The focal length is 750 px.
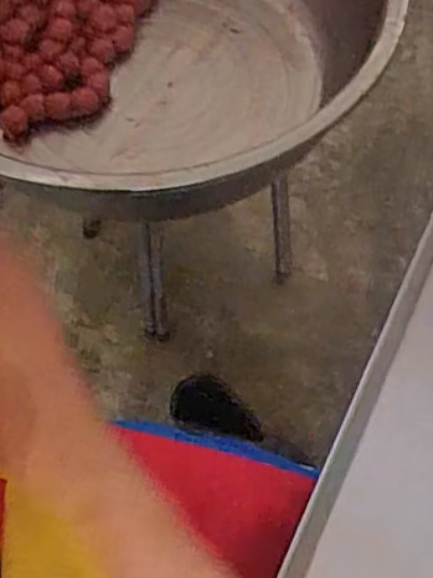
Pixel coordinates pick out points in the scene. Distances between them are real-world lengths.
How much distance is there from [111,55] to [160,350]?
0.562m

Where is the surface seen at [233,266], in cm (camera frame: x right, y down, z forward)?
(3.4, -4.2, 143.7)

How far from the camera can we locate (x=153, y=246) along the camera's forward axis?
1442mm

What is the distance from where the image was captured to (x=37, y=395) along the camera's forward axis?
1.250 ft

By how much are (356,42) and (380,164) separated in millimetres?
493

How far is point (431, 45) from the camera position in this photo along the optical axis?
1.625 meters

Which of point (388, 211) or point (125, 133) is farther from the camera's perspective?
point (388, 211)

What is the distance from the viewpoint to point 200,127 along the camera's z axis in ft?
3.393

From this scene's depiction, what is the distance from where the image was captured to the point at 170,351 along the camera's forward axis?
4.668 ft

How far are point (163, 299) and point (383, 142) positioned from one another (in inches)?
22.30

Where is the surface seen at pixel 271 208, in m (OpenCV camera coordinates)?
(0.103, -0.148, 1.415)

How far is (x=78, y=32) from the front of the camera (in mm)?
1069

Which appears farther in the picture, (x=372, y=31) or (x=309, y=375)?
(x=309, y=375)

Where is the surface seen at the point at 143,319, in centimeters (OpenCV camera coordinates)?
(-13.9, 6.0, 144.3)

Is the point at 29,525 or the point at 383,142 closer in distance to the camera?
the point at 29,525

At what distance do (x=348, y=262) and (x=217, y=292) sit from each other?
26.0cm

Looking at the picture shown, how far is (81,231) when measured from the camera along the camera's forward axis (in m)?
1.437

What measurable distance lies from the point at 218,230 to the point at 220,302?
5.40 inches

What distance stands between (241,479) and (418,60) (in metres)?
1.282

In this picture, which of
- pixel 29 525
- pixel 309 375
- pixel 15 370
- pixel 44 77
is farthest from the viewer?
pixel 309 375

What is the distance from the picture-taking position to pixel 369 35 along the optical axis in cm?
106.4

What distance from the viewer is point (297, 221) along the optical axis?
58.83 inches

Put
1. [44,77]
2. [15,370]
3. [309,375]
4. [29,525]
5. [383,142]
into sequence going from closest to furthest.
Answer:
[15,370] < [29,525] < [44,77] < [309,375] < [383,142]
